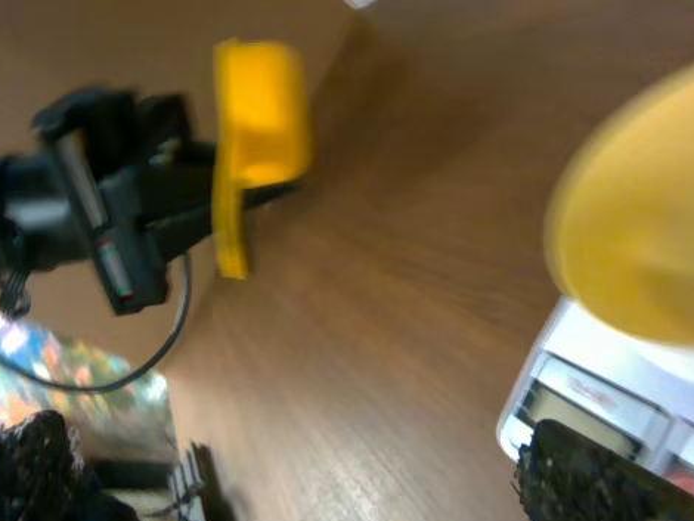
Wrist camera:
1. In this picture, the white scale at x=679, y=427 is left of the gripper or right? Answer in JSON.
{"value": "right"}
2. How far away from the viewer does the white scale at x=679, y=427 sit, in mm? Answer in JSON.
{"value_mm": 198}
